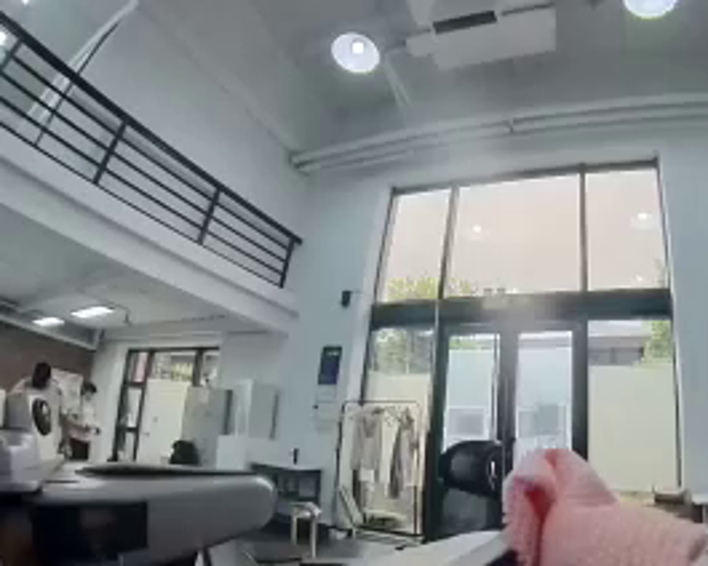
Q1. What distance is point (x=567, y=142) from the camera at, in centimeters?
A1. Around 426.2 centimeters.

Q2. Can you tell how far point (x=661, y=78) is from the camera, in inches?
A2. It's roughly 141.6 inches from the lens.

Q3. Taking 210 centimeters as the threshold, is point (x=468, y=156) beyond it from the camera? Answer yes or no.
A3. Yes

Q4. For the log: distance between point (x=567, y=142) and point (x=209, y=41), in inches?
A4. They're about 174.4 inches apart.

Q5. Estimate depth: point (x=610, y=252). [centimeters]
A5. Its depth is about 377.7 centimeters.

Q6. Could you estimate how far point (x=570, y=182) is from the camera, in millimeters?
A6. I'd say 4404 millimeters.

